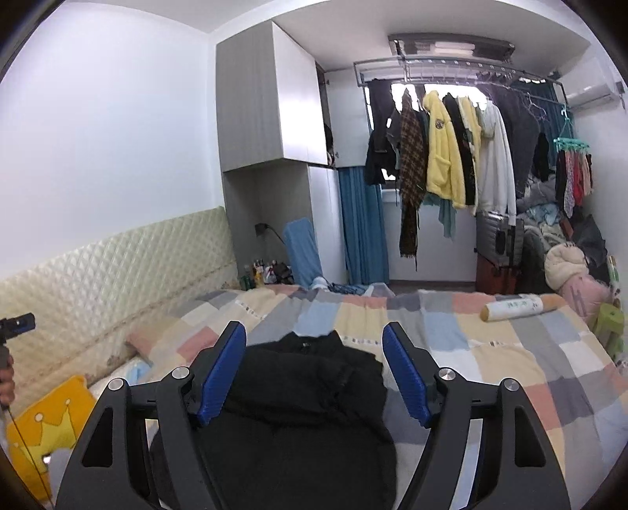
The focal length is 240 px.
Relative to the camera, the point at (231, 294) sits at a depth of 117.5cm.
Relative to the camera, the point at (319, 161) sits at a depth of 171.2cm.
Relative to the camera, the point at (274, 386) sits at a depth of 48.6cm.
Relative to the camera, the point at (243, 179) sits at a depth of 159.4cm.
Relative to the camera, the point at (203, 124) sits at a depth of 129.5cm.
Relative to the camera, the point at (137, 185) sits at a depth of 94.0cm.
